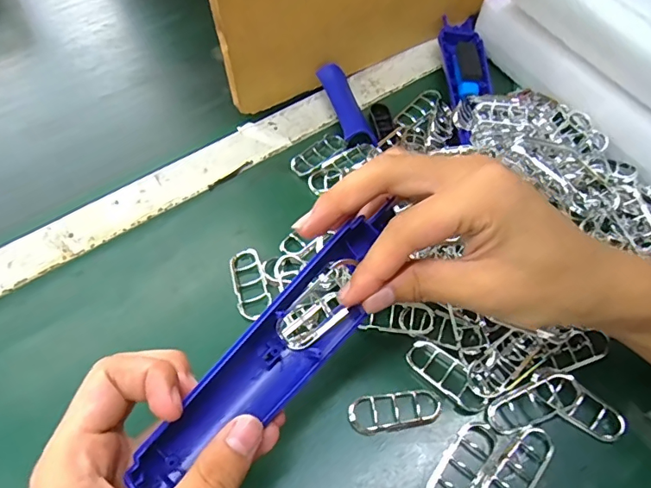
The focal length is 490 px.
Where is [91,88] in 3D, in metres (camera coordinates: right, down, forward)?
(-0.223, -0.148, 0.464)

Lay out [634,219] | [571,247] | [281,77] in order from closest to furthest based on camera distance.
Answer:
1. [571,247]
2. [634,219]
3. [281,77]

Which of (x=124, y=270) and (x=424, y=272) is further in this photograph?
(x=124, y=270)

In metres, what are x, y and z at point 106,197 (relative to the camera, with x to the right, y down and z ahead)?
(-0.167, -0.035, 0.374)

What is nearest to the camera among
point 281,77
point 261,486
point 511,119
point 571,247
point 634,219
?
point 571,247

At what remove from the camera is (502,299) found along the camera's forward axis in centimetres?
21.8

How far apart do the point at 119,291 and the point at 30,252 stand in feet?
0.258

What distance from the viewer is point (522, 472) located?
0.882ft

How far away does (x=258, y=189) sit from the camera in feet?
1.234

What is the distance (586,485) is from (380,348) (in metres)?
0.133

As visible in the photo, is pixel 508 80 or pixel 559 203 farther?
pixel 508 80

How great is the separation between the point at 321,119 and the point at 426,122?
89 millimetres

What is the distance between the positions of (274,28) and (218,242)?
0.169 m

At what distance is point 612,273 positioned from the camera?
217mm

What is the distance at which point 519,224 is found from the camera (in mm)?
206

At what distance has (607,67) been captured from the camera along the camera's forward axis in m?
0.354

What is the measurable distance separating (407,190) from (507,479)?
0.562 ft

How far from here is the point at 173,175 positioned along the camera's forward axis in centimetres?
38.6

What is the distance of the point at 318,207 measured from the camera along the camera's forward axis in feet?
0.748

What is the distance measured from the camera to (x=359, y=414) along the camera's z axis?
28.1 centimetres

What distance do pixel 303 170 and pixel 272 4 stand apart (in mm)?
122

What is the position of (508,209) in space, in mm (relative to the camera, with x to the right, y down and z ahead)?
(77, -15, 206)

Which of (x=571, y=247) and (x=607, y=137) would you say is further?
(x=607, y=137)
